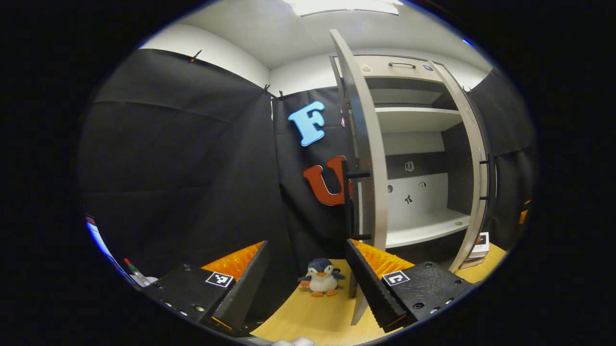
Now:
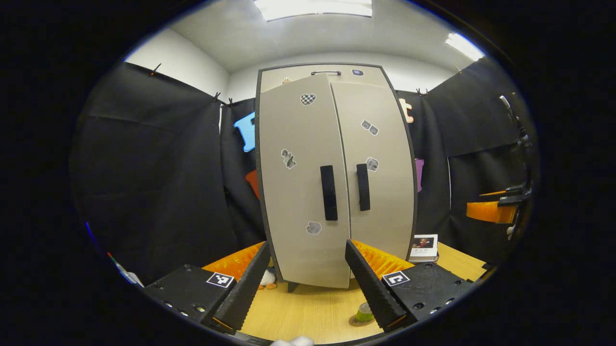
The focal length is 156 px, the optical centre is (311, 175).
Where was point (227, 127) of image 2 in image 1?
[280, 120]
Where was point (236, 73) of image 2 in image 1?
[277, 69]
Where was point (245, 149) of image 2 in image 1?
[303, 143]
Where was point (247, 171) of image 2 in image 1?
[305, 167]
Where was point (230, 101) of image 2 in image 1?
[280, 94]
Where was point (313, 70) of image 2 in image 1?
[389, 61]
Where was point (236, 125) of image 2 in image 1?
[290, 118]
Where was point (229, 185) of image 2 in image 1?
[285, 182]
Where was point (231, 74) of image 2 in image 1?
[272, 70]
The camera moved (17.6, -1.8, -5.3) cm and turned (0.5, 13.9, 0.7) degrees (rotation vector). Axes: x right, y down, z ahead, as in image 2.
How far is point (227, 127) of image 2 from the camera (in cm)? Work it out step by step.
Match in image 1: (280, 120)
Lens distortion: too large to triangulate
Estimated depth ≈ 103.5 cm
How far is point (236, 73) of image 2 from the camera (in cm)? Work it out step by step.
Match in image 1: (277, 69)
Lens distortion: too large to triangulate
Estimated depth ≈ 137.6 cm
